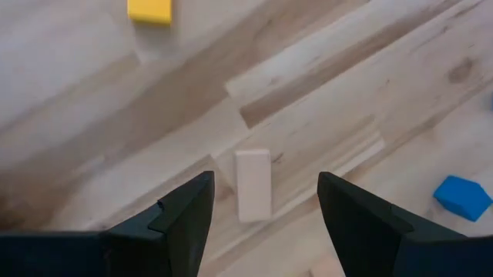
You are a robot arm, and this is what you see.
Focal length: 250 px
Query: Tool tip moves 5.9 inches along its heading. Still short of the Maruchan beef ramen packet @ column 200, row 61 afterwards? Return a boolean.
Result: not in frame
Query: Give a pixel on a tan bar, and its distance along the optical axis in inches.
Result: column 253, row 185, 9 inches
